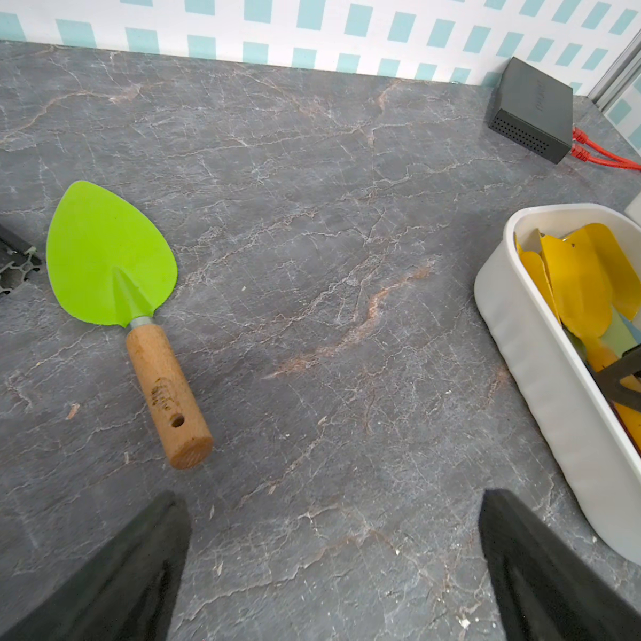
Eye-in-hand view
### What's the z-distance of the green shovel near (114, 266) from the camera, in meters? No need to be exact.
0.24 meters

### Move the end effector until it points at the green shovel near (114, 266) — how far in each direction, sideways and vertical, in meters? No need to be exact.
0.14 meters left, 0.00 meters up

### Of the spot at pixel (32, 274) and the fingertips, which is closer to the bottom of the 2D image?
the fingertips

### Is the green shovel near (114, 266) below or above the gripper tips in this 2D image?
above

